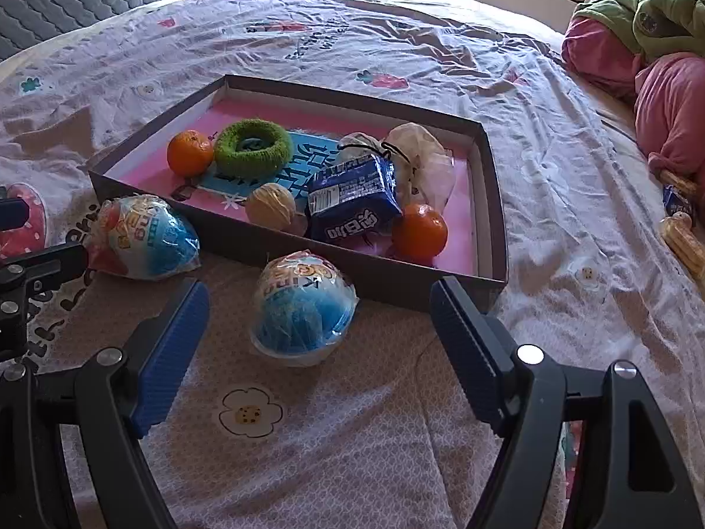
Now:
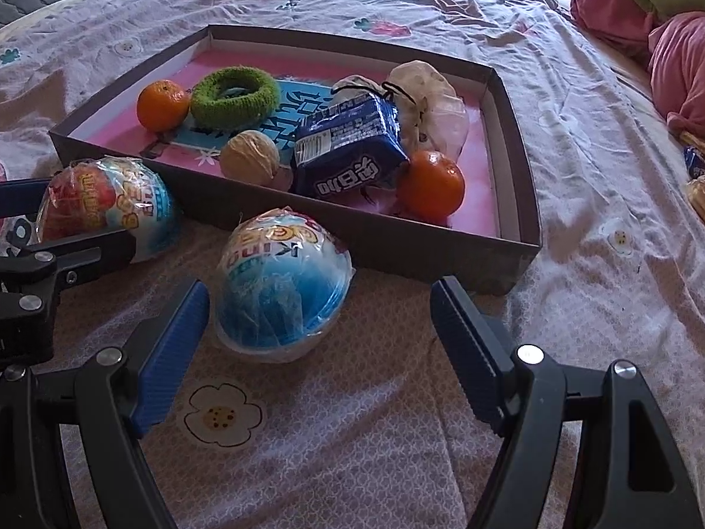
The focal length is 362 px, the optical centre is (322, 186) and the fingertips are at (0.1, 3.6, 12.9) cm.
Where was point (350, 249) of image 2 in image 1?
[354, 283]
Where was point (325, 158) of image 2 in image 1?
[334, 210]
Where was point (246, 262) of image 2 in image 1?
[280, 291]
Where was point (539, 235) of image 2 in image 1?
[506, 274]
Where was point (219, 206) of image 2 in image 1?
[243, 246]
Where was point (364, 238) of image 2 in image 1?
[365, 275]
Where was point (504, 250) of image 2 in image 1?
[478, 285]
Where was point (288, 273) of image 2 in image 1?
[312, 300]
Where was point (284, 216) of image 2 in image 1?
[306, 257]
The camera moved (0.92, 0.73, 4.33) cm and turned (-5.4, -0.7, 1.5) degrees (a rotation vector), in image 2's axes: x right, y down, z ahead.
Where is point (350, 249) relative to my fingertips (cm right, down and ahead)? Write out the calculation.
Same point in image 1: (354, 283)
Lens distortion: small
Without the rotation = (354, 283) rotated by (5.4, 0.7, -1.5) degrees = (360, 246)
Disparity in x = 360 − 350 = 10 px
Pixels from centre = 360 − 322 = 38 px
Depth = (focal length × move right − pixels from centre × move ahead) ÷ disparity = (362 × 0.92 − 38 × 4.33) ÷ 10 = (333.04 − 164.54) ÷ 10 = 168.5 ÷ 10 = 16.9 cm
Right of the camera = (x − centre x) × depth ÷ focal length = (350 − 322) × 16.9 ÷ 362 = 1.3 cm
Down from the camera = (y − centre y) × depth ÷ focal length = (249 − 186) × 16.9 ÷ 362 = 2.9 cm
From the fingertips = (right, down, depth) − fingertips = (1.3, 2.9, 16.9) − (0.1, 3.6, 12.9) = (1.2, -0.7, 4.0) cm
If I closed now, would that point be between the fingertips? no
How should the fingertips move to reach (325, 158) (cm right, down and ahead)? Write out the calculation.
Same point in image 1: (334, 210)
Lens distortion: small
Without the rotation = (334, 210) rotated by (5.4, 0.7, -1.5) degrees = (339, 175)
Disparity in y = 175 − 158 = 17 px
Pixels from centre = 175 − 186 = -11 px
Depth = (focal length × move down − pixels from centre × move ahead) ÷ disparity = (362 × 0.73 − (-11) × 4.33) ÷ 17 = (264.26 − (-47.63)) ÷ 17 = 311.89 ÷ 17 = 18.3 cm
Right of the camera = (x − centre x) × depth ÷ focal length = (325 − 322) × 18.3 ÷ 362 = 0.2 cm
Down from the camera = (y − centre y) × depth ÷ focal length = (158 − 186) × 18.3 ÷ 362 = -1.4 cm
From the fingertips = (right, down, depth) − fingertips = (0.2, -1.4, 18.3) − (0.1, 3.6, 12.9) = (0.1, -5.0, 5.4) cm
If I closed now, would that point be between the fingertips? no
